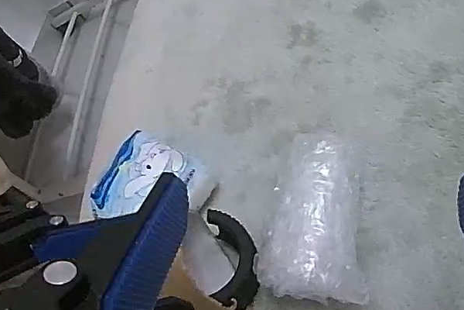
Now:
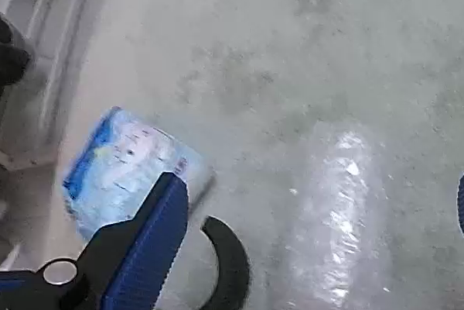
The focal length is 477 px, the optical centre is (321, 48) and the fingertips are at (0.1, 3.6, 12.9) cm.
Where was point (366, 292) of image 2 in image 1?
[331, 268]
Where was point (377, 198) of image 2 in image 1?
[343, 192]
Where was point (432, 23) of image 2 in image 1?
[402, 51]
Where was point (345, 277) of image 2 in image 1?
[313, 254]
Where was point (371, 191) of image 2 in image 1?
[337, 186]
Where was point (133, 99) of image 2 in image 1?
[152, 123]
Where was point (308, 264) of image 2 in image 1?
[284, 244]
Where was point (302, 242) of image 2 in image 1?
[281, 228]
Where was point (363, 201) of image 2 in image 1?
[330, 195]
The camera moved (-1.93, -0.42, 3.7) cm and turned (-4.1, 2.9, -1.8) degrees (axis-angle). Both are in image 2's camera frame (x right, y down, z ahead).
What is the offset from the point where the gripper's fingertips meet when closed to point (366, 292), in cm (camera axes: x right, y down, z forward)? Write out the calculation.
In image 1: (331, 268)
Lens distortion: significant, but it mostly cancels in the depth
Without the rotation = (331, 268) rotated by (4.1, -2.9, 1.8) degrees = (301, 228)
Shift in x = 301 - 366 = -65 px
Pixels from centre = 301 - 321 = -20 px
Depth = (focal length × move right - pixels from centre × move ahead) / shift = (477 × (-1.93) - (-20) × 3.7) / (-65) = (-920.61 - (-74)) / (-65) = -846.61 / (-65) = 13.0 cm
Right of the camera ≈ 1.3 cm
Down from the camera ≈ 7.4 cm
Offset = (right, down, depth) - fingertips = (1.3, 7.4, 13.0) - (0.1, 3.6, 12.9) = (1.2, 3.8, 0.1) cm
Between the fingers? no
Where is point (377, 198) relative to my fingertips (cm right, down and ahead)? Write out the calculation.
In image 1: (343, 192)
Lens distortion: small
Without the rotation = (343, 192) rotated by (4.1, -2.9, 1.8) degrees = (315, 156)
Shift in x = 315 - 377 = -62 px
Pixels from centre = 315 - 321 = -6 px
Depth = (focal length × move right - pixels from centre × move ahead) / shift = (477 × (-1.93) - (-6) × 3.7) / (-62) = (-920.61 - (-22.2)) / (-62) = -898.41 / (-62) = 14.5 cm
Right of the camera ≈ 1.8 cm
Down from the camera ≈ 4.7 cm
Offset = (right, down, depth) - fingertips = (1.8, 4.7, 14.5) - (0.1, 3.6, 12.9) = (1.7, 1.1, 1.6) cm
Between the fingers? maybe
